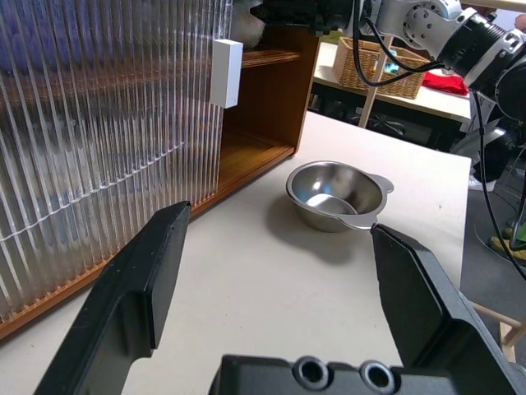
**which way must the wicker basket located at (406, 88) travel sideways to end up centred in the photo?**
left

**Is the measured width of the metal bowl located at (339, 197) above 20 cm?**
no

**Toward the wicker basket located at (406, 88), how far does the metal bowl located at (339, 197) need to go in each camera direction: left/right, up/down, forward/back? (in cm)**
right by 37 cm; up by 37 cm; forward by 63 cm

